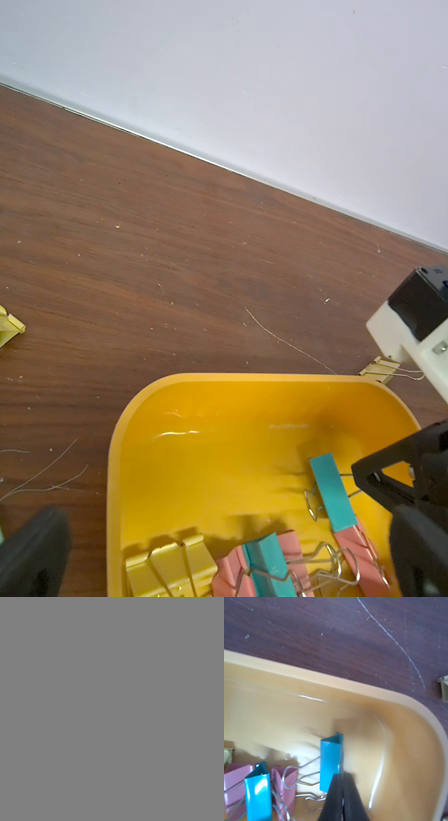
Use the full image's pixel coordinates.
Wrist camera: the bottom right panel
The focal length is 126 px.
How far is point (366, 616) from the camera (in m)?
0.137
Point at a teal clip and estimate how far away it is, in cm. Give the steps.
Position in the image: (330, 762)
Edges: (320, 762), (342, 763)
Size in the image = sqrt((342 - 320)^2 + (763 - 762)^2) = 22 px
Real size: about 2.2 cm
Distance = focal length * real size / size in the image = 126 * 2.2 / 22 = 12.6 cm
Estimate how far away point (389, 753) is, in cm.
14.2
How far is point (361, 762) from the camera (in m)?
0.149
